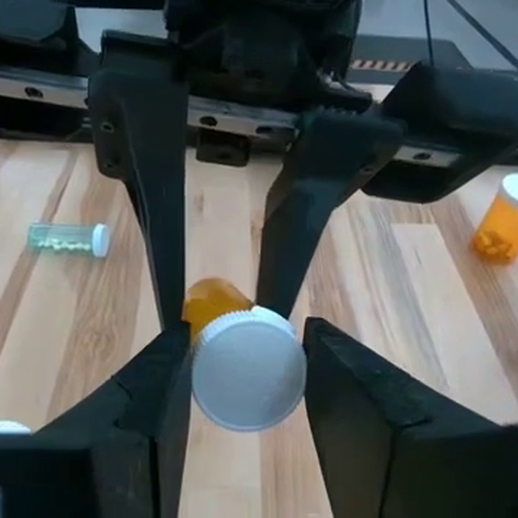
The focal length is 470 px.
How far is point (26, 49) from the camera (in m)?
0.15
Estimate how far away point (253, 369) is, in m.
0.10
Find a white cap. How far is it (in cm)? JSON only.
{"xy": [251, 359], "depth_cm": 9.9}
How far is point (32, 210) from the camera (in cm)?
42.9
